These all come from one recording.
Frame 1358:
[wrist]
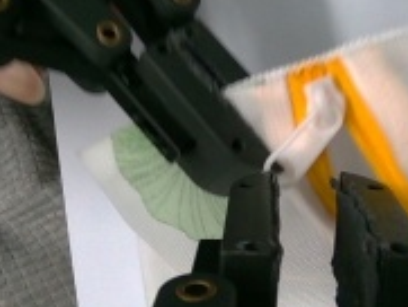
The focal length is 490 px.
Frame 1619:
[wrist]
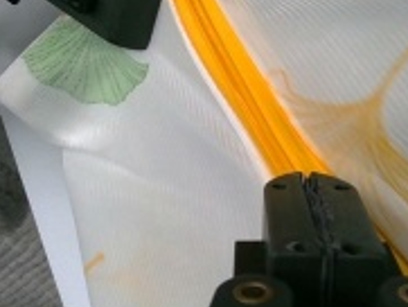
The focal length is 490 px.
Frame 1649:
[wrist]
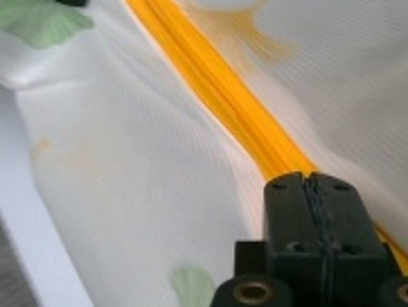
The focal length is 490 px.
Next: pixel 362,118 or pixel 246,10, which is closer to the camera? pixel 362,118
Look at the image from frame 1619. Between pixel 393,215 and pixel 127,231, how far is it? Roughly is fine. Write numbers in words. ten centimetres
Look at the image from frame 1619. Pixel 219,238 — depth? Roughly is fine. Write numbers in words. eighteen centimetres
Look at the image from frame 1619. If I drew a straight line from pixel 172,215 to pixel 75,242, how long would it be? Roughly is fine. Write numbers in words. seven centimetres
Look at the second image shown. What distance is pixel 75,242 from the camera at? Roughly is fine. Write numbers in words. twenty-four centimetres
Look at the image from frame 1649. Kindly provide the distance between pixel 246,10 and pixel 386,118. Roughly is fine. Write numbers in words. nine centimetres
